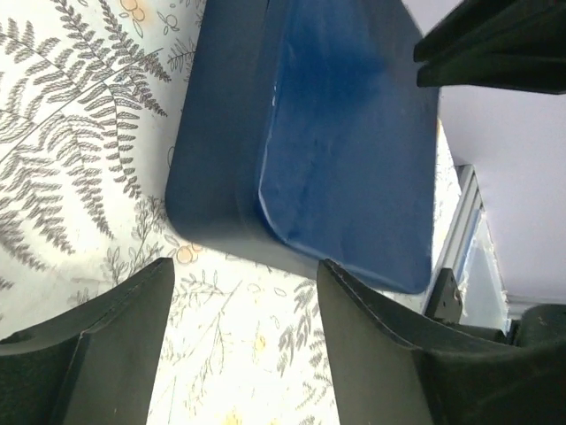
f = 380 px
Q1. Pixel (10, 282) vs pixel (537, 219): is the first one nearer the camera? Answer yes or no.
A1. yes

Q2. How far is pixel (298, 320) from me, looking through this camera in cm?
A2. approx. 25.8 centimeters

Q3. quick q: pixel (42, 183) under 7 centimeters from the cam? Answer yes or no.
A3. no

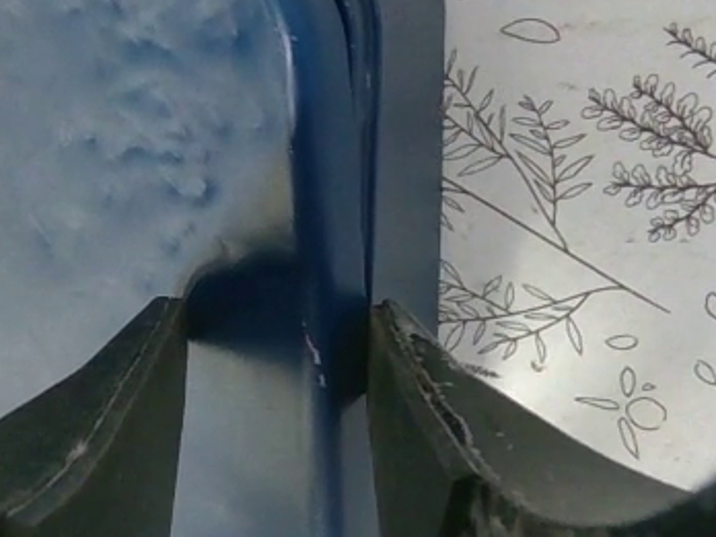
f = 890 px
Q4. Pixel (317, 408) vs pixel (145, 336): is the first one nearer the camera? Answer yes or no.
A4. no

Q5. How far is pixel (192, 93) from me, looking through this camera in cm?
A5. approx. 13.2 centimeters

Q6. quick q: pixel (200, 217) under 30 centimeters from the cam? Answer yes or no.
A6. yes

